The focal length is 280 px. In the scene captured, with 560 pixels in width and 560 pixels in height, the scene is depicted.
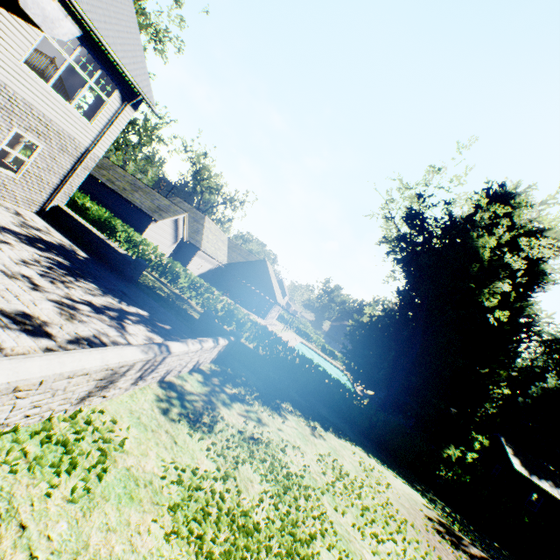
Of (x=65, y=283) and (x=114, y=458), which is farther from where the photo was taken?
(x=65, y=283)

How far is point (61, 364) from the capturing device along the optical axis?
10.8 ft

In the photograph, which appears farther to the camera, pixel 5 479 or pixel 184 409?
pixel 184 409

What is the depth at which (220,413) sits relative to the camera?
6.45m

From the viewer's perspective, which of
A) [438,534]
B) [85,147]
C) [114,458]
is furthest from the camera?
[85,147]

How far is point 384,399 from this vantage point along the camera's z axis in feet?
68.2

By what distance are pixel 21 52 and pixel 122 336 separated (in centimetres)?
968

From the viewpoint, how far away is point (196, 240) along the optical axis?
117 ft

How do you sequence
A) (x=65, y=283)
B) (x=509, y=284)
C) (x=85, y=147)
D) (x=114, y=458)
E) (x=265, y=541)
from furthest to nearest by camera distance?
(x=509, y=284) → (x=85, y=147) → (x=65, y=283) → (x=265, y=541) → (x=114, y=458)

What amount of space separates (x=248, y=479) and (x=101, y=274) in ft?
28.1

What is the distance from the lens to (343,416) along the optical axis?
17500mm

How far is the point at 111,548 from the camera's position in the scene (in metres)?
2.71

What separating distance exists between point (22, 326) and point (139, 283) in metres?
7.88

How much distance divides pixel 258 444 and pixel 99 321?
186 inches

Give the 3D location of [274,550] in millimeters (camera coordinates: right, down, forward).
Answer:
(-82, 3888, 4020)

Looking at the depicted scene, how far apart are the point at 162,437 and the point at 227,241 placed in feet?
153

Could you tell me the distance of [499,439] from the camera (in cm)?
3472

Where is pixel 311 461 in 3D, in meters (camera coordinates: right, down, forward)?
(0.84, 4.77, 7.36)

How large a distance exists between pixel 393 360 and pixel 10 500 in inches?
905

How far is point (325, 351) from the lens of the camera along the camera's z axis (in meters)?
58.4

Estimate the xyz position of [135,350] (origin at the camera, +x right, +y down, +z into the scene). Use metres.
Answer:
(-2.40, 1.17, 4.64)

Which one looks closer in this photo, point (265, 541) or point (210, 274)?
point (265, 541)

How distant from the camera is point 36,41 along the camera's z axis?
8859 mm
